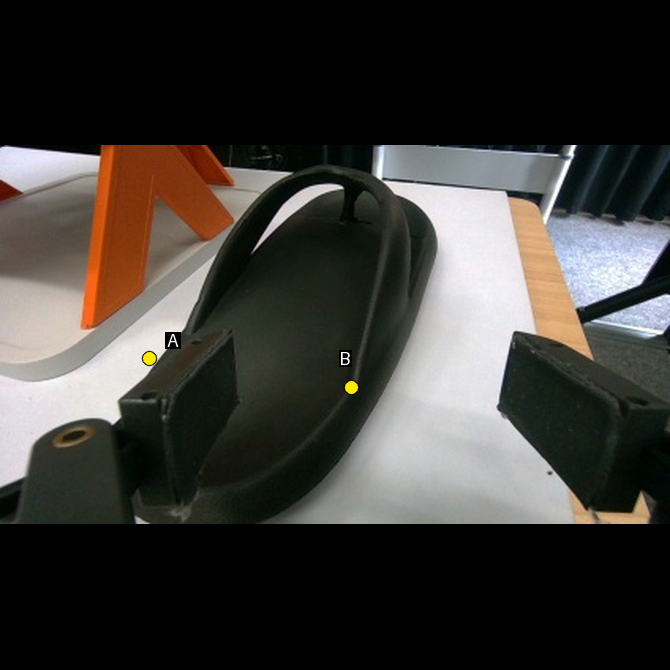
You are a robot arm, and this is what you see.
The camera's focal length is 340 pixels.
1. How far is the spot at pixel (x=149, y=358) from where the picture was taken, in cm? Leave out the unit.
17.8
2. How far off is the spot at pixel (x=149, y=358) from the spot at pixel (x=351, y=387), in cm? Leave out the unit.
11.2
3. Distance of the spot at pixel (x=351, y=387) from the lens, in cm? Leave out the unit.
13.4
